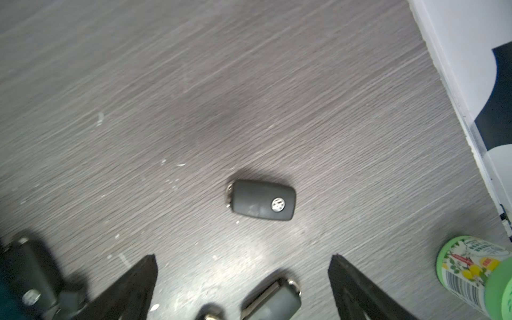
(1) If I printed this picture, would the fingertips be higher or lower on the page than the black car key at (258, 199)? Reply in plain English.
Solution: In the picture, the fingertips appear lower than the black car key at (258, 199).
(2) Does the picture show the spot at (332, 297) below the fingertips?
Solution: Yes.
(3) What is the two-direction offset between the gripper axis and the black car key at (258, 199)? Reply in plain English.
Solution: You'd move 0.008 meters to the right and 0.021 meters down.
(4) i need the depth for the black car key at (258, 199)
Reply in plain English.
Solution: The depth is 0.175 meters.
